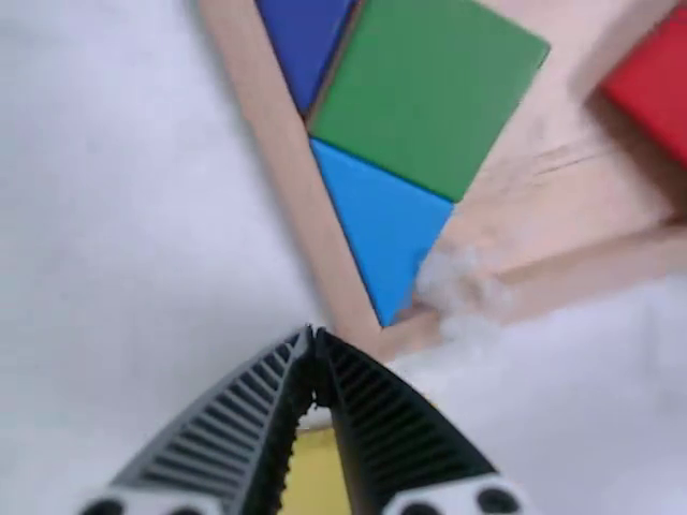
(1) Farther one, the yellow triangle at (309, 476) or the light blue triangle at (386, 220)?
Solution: the yellow triangle
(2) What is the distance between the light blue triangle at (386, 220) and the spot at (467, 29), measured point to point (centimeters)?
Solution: 4.5 cm
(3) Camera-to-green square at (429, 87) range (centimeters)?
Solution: 10.6 cm
